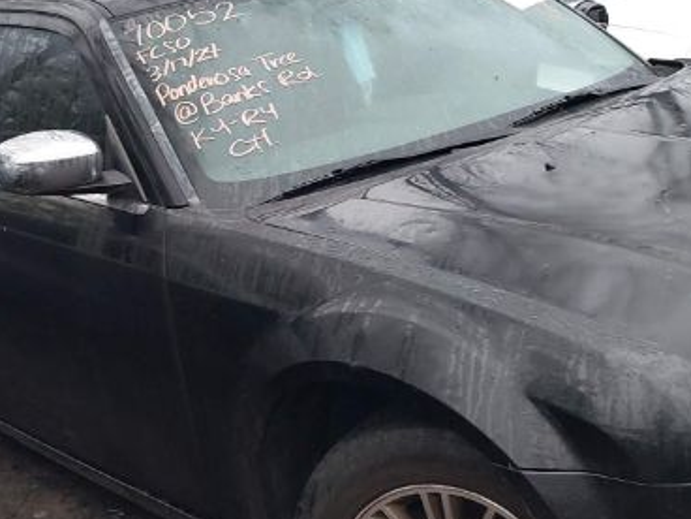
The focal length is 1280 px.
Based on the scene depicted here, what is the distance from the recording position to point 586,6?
6083mm

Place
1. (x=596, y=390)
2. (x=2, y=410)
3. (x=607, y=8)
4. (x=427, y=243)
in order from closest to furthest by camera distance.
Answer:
(x=596, y=390) < (x=427, y=243) < (x=2, y=410) < (x=607, y=8)

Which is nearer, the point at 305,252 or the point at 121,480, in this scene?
the point at 305,252

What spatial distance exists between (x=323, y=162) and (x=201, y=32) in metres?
0.55

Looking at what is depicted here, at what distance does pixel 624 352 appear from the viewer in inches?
90.0

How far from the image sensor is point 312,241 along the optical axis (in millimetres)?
2880

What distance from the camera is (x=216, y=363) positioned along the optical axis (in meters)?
3.05

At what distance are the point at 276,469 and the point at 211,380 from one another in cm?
27

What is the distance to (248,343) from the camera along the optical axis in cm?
293

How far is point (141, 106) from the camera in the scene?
3287 millimetres

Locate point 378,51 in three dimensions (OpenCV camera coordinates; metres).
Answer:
(0.09, -0.57, 3.56)

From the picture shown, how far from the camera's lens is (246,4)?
3597 mm

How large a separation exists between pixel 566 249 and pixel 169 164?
1087 millimetres

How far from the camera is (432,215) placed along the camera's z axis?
113 inches

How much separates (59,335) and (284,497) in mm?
927

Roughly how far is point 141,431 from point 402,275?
1088mm

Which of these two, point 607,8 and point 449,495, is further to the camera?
point 607,8

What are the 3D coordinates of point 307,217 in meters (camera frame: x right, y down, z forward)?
(-0.09, -0.10, 2.99)

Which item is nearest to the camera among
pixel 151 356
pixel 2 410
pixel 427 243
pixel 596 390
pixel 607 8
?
pixel 596 390

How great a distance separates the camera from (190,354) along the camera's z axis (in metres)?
3.12

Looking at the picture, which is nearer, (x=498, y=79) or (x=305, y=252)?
(x=305, y=252)

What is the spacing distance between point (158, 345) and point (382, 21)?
3.73 feet

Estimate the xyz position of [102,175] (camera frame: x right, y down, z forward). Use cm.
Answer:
(-61, -21, 330)
